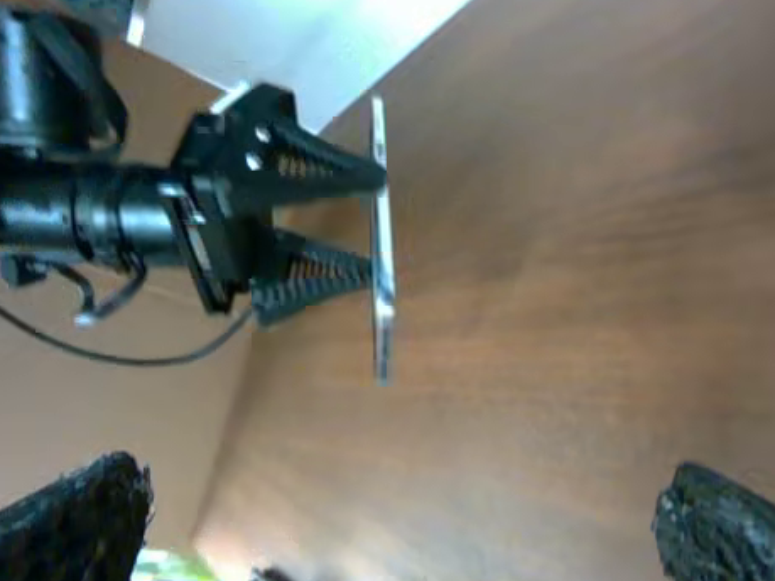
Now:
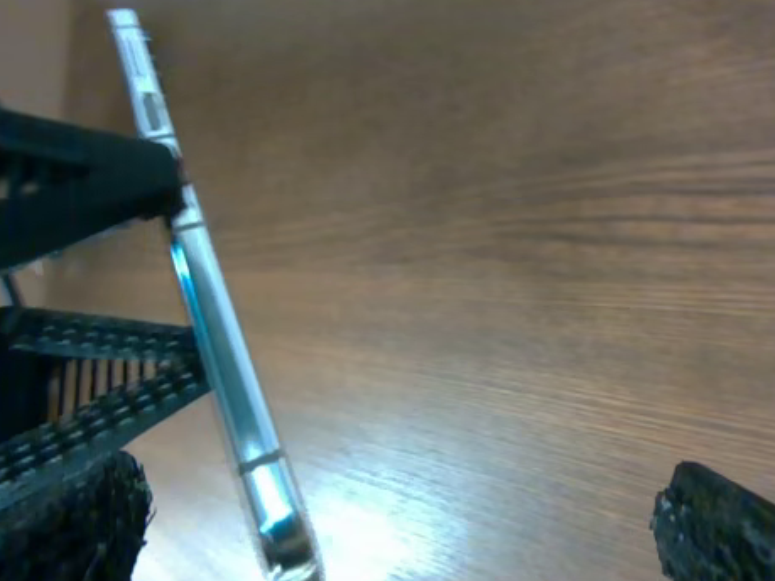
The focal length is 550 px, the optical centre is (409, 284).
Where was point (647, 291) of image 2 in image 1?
[643, 261]
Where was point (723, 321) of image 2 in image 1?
[686, 271]
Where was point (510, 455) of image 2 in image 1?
[550, 388]
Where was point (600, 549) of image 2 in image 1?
[601, 441]
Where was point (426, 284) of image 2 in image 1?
[510, 284]
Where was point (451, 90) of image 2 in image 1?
[539, 162]
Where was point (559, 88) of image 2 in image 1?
[602, 150]
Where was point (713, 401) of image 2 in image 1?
[677, 323]
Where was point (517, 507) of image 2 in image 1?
[551, 424]
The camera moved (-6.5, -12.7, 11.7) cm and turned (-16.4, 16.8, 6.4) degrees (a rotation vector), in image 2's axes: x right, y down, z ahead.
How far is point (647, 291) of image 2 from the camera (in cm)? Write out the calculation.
Same point in image 1: (643, 261)
Lens distortion: small
With the camera's turn undone = (643, 261) rotated by (16.4, -16.8, -6.4) degrees = (464, 87)
Disparity in y = 87 - 291 = -204 px
Pixels from centre = 87 - 284 = -197 px
Depth = (focal length * move down - pixels from centre * move ahead) / disparity = (550 * (-12.7) - (-197) * 11.7) / (-204) = (-6985 - (-2304.9)) / (-204) = -4680.1 / (-204) = 22.9 cm
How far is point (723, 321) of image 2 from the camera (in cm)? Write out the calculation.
Same point in image 1: (686, 271)
Lens distortion: small
With the camera's turn undone = (686, 271) rotated by (16.4, -16.8, -6.4) degrees = (502, 95)
Disparity in y = 95 - 321 = -226 px
Pixels from centre = 95 - 284 = -189 px
Depth = (focal length * move down - pixels from centre * move ahead) / disparity = (550 * (-12.7) - (-189) * 11.7) / (-226) = (-6985 - (-2211.3)) / (-226) = -4773.7 / (-226) = 21.1 cm
